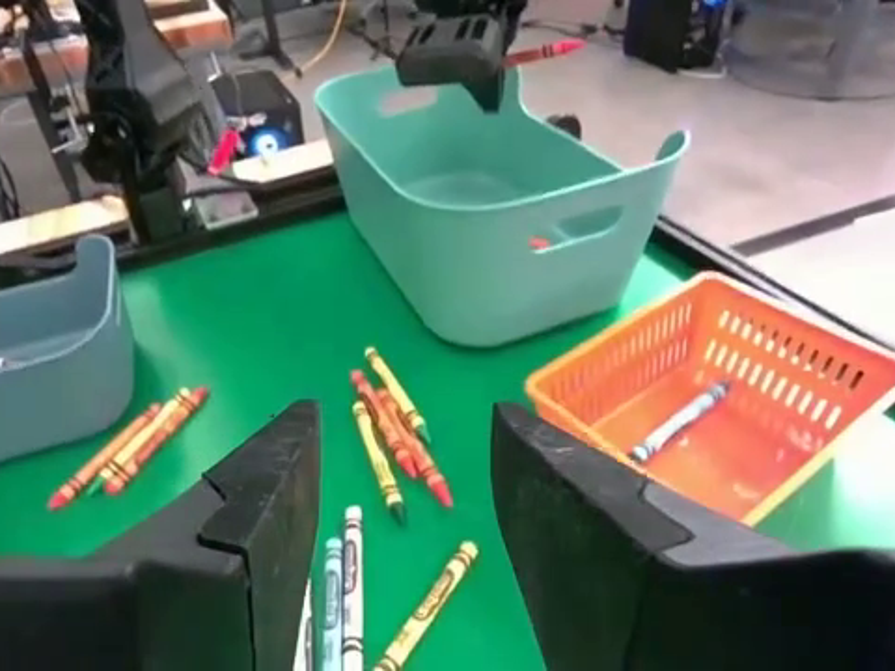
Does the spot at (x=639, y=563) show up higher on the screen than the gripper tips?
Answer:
No.
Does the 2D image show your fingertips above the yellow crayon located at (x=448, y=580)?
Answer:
Yes.
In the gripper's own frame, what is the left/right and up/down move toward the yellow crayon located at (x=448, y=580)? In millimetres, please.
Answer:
31 millimetres right / 154 millimetres down.
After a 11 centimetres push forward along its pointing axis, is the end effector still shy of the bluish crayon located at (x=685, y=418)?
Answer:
Yes.
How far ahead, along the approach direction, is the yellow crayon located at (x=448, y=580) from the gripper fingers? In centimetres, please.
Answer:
About 12.9 centimetres.
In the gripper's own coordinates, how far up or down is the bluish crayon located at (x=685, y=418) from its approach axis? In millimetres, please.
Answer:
109 millimetres down.
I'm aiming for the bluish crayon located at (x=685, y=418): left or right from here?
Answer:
Right.
